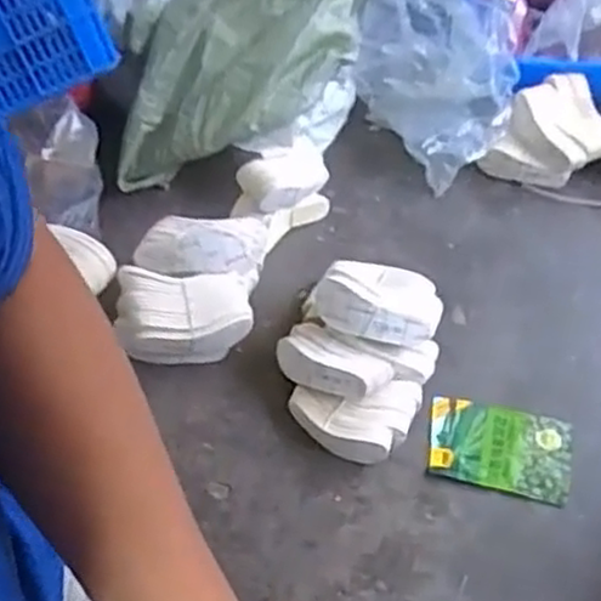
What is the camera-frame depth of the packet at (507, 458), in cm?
154.3
